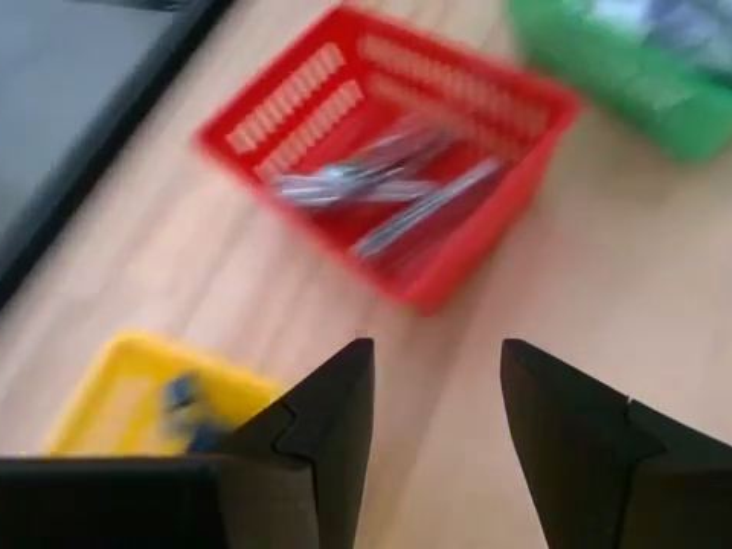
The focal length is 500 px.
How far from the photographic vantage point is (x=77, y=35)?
6.986ft

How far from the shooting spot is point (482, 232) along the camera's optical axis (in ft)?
0.654

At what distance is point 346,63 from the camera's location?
11.04 inches

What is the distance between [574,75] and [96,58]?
7.269 feet

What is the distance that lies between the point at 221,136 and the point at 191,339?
10.7 cm

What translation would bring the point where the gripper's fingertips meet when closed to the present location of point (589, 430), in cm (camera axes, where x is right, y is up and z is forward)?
(1.4, -0.1, -4.3)

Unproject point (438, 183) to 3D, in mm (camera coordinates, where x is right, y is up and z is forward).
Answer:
(38, 47, 253)

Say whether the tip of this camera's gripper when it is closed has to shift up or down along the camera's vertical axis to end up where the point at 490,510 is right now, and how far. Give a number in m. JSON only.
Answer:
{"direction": "down", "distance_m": 0.072}

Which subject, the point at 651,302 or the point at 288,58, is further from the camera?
the point at 288,58

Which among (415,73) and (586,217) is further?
(415,73)

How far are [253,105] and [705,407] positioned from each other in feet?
0.814

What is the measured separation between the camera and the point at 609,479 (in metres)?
0.060

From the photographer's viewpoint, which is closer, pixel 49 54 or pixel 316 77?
pixel 316 77

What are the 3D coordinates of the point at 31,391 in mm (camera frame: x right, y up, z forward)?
(-186, -65, 284)

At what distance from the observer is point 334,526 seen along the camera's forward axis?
7.1 cm

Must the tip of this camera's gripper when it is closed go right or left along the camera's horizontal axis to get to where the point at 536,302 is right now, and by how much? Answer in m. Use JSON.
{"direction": "right", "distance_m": 0.060}

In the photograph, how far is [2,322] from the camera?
31.6 cm

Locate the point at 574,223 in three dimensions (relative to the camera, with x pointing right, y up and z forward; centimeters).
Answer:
(10.0, 2.5, 23.1)

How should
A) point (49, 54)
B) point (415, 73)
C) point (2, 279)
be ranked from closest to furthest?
1. point (415, 73)
2. point (2, 279)
3. point (49, 54)

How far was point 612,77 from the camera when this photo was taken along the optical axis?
0.242 metres

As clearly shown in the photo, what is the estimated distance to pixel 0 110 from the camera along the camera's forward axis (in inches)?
79.66

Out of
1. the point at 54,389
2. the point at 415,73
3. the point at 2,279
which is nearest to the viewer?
the point at 415,73

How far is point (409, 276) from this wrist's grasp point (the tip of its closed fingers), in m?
0.135

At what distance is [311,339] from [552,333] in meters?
0.114

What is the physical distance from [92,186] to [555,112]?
30.2 centimetres

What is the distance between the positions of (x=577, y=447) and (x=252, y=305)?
21.6 centimetres

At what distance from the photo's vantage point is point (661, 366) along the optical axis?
19.2cm
